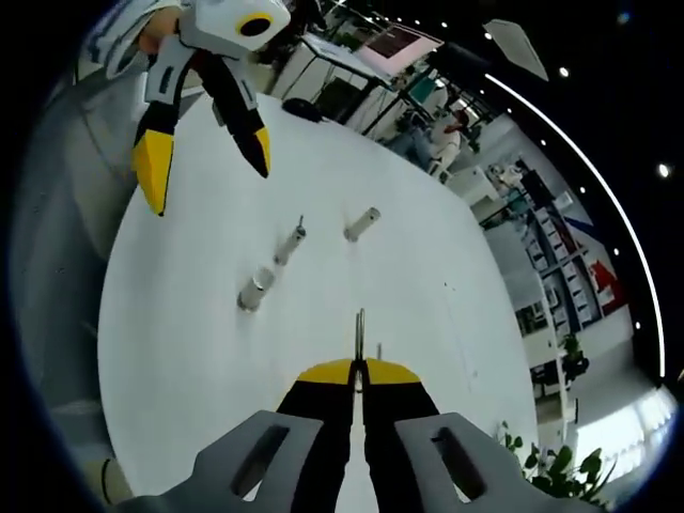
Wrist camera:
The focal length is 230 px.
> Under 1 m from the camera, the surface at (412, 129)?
no
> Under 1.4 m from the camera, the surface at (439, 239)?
yes
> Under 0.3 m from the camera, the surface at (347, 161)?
no
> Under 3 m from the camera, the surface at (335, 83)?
yes
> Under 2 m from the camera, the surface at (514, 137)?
no
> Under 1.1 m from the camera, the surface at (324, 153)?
yes
